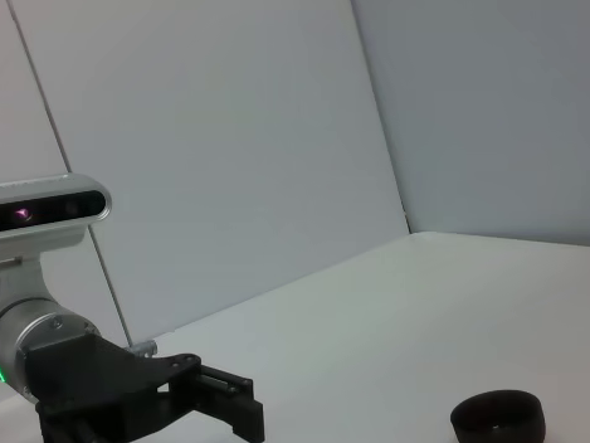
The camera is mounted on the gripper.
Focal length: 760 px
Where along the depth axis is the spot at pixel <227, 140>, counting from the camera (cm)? 90.9 centimetres or so.
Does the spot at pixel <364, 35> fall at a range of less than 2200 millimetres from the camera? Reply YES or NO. YES
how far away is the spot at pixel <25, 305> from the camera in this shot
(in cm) About 47.6 centimetres from the camera.
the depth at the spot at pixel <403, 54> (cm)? It's about 92.7 centimetres away.
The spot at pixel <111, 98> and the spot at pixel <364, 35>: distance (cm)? approx 33.4 centimetres
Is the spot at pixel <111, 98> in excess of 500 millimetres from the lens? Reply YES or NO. YES
